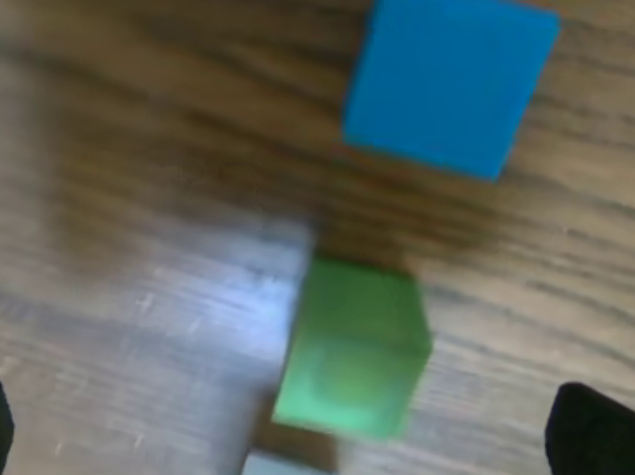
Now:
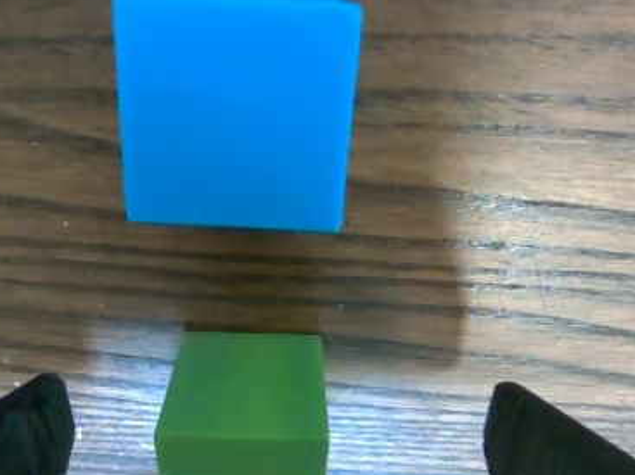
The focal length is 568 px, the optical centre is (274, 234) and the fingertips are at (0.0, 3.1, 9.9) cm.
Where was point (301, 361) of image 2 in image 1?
[405, 298]
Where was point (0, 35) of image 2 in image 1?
out of view
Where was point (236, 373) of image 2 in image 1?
[356, 294]
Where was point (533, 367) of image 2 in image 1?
[582, 346]
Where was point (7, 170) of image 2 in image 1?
[216, 95]
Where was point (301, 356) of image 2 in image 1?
[404, 297]
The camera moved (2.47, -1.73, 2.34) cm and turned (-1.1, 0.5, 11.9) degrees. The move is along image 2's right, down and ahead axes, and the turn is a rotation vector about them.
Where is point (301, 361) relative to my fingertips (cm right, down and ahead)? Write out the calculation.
Same point in image 1: (405, 298)
Lens distortion: small
Without the rotation = (405, 298) rotated by (1.1, -0.5, -11.9) degrees = (409, 259)
Disparity in x = 409 − 301 = 108 px
Pixels from centre = 409 − 274 = 135 px
Depth = (focal length × move right − pixels from centre × move ahead) ÷ disparity = (568 × 2.47 − 135 × 2.34) ÷ 108 = (1402.96 − 315.9) ÷ 108 = 1087.06 ÷ 108 = 10.1 cm
Right of the camera = (x − centre x) × depth ÷ focal length = (301 − 274) × 10.1 ÷ 568 = 0.5 cm
Down from the camera = (y − centre y) × depth ÷ focal length = (361 − 234) × 10.1 ÷ 568 = 2.3 cm
Offset = (right, down, depth) − fingertips = (0.5, 2.3, 10.1) − (0.0, 3.1, 9.9) = (0.5, -0.8, 0.2) cm
Between the fingers? yes
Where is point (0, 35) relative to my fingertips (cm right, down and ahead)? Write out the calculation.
Same point in image 1: out of view, so can't triangulate
Depth ≈ 8.5 cm
Right of the camera = (x − centre x) × depth ÷ focal length = (0 − 274) × 8.5 ÷ 568 = -4.1 cm
Down from the camera = (y − centre y) × depth ÷ focal length = (35 − 234) × 8.5 ÷ 568 = -3.0 cm
Offset = (right, down, depth) − fingertips = (-4.1, -3.0, 8.5) − (0.0, 3.1, 9.9) = (-4.1, -6.1, -1.4) cm
Between the fingers? no
